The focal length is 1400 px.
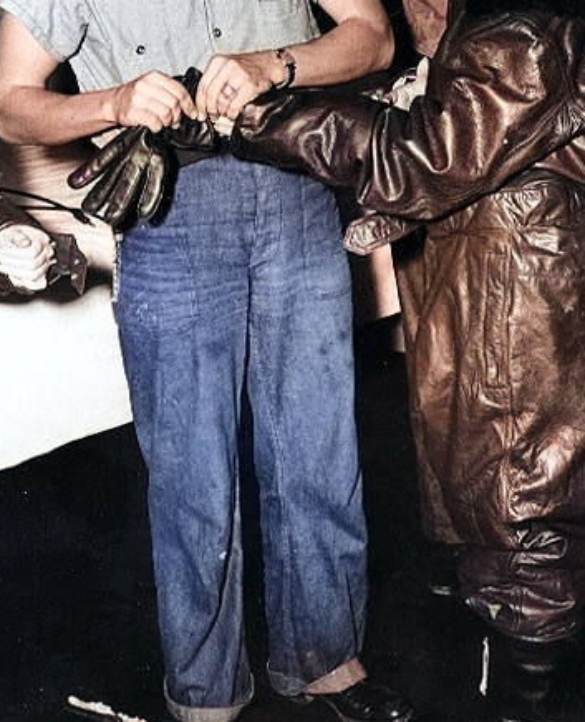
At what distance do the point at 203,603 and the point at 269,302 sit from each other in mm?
675

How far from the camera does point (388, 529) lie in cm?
419

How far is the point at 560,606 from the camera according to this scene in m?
2.93

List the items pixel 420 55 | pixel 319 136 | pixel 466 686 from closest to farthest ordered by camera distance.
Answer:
1. pixel 319 136
2. pixel 466 686
3. pixel 420 55

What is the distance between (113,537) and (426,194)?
75.7 inches

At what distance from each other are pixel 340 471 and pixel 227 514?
0.89 ft

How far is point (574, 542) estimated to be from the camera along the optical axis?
2919mm

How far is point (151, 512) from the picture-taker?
3.05m

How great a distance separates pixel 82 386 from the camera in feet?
12.1

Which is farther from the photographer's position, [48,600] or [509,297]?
[48,600]

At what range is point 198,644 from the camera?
3.11 m

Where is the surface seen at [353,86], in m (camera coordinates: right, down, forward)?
(0.15, -0.68, 3.44)

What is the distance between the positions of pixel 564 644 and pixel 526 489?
37 centimetres

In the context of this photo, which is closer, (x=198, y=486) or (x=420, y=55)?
(x=198, y=486)

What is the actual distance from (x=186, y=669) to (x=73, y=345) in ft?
3.10

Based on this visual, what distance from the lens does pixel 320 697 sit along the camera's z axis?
3.33 metres

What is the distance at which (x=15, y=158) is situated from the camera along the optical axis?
3.70 m

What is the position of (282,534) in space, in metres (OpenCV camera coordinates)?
(-0.02, 0.39, 3.15)

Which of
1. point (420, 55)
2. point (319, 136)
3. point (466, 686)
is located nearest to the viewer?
point (319, 136)

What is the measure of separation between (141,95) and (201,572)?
3.40ft

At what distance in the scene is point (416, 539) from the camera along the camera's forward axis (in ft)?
13.5

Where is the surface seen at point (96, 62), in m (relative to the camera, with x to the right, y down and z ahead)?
(-0.40, -0.62, 2.87)

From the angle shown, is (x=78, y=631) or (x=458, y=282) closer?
(x=458, y=282)
